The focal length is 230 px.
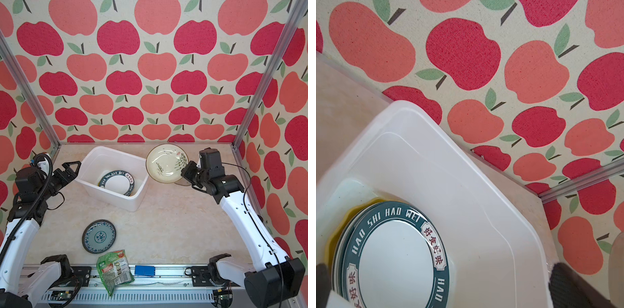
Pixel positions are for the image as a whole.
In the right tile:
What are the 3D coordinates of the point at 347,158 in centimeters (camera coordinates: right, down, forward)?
(-10.7, 0.4, 18.6)

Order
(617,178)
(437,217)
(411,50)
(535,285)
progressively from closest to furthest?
(535,285)
(437,217)
(411,50)
(617,178)

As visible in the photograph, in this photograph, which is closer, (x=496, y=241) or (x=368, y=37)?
(x=496, y=241)

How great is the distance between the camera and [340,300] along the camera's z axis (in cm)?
14.2

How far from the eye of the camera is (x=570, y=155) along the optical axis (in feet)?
2.834

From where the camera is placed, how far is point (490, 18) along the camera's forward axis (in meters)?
0.464

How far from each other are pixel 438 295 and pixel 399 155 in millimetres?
210

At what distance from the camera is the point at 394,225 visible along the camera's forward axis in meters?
0.347

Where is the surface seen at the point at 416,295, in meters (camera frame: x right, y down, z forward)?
(-0.081, 0.194, 0.334)

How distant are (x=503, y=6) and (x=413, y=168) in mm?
347

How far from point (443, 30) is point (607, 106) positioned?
51.7 centimetres

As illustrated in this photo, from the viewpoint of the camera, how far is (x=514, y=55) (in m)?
0.537

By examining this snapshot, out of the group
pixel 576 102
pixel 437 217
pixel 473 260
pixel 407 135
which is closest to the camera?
pixel 407 135

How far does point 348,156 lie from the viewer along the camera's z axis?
0.187 m

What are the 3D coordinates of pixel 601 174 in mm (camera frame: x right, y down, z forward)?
(483, 70, 927)

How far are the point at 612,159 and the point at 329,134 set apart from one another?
36.38 inches

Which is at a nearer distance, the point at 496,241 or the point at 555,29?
the point at 496,241

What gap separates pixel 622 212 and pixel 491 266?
0.646 m

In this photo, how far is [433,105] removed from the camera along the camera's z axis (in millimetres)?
605

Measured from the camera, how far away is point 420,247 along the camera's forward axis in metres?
0.369

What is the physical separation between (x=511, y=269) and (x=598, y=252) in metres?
0.608

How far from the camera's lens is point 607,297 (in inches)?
31.15
